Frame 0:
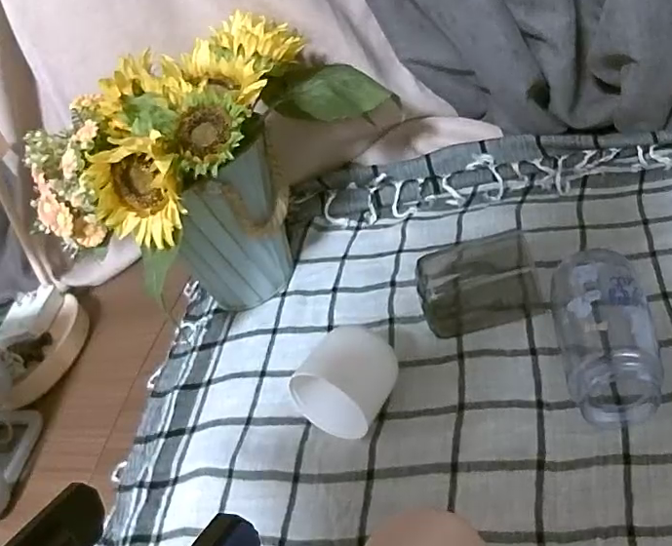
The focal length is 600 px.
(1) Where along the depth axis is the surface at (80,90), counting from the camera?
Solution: around 63.9 centimetres
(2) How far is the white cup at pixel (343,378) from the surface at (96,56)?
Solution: around 47.0 centimetres
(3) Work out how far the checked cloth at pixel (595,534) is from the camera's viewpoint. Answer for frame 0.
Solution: around 31.0 centimetres
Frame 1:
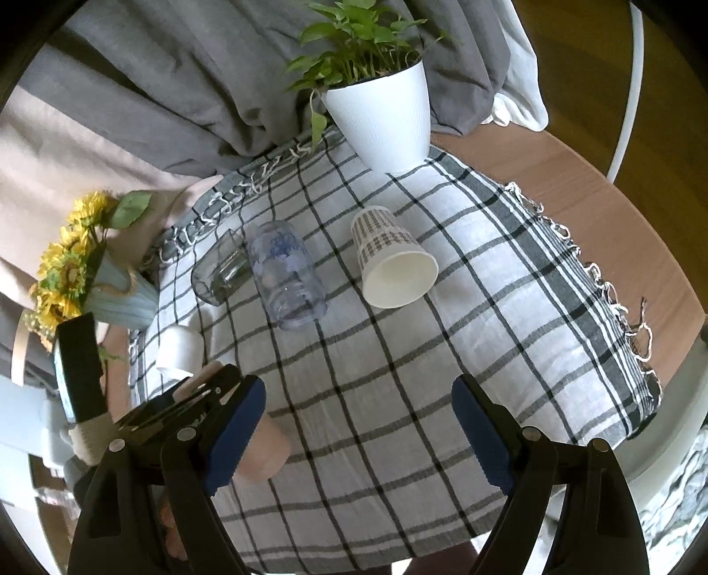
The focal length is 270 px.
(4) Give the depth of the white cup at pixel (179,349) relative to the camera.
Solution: around 29.5 centimetres
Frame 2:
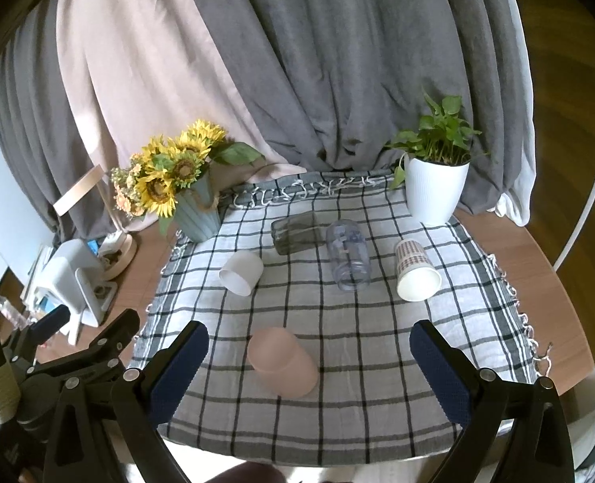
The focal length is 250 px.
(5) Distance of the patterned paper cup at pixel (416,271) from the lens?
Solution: around 33.1 centimetres
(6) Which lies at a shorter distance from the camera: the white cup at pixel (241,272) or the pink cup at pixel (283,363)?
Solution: the pink cup
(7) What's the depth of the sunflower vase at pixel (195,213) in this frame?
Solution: around 52.8 centimetres
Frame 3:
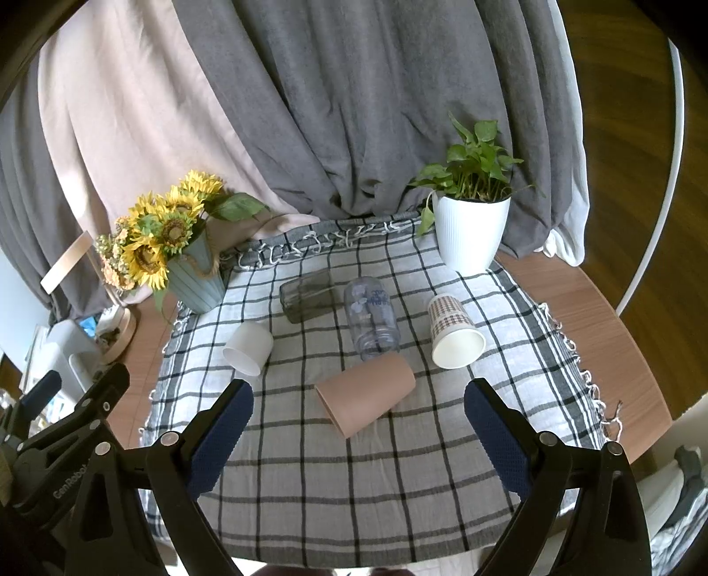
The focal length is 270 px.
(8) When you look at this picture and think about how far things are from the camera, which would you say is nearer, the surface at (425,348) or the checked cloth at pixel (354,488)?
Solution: the checked cloth at pixel (354,488)
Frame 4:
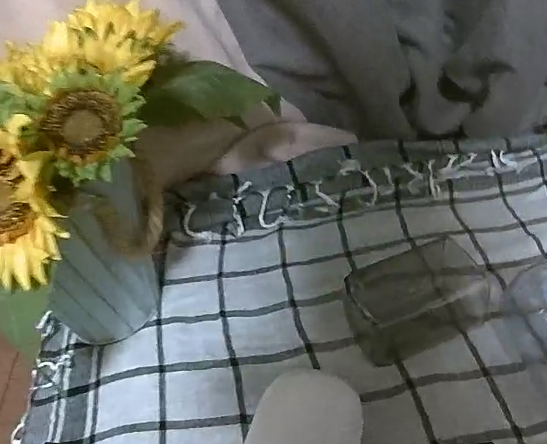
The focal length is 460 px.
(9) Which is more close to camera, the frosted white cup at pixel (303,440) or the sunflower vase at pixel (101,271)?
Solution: the frosted white cup
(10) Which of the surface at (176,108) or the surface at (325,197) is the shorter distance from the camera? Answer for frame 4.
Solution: the surface at (176,108)
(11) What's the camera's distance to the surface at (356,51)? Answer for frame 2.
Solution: around 36.4 centimetres
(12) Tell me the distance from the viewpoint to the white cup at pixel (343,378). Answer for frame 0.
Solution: around 41.5 centimetres
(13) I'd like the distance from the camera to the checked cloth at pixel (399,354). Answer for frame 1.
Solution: around 25.7 centimetres
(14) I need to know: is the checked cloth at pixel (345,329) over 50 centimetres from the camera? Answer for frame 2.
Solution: no
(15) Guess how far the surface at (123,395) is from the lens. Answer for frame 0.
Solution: around 61.0 centimetres
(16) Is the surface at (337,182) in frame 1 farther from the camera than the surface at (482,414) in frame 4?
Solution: yes
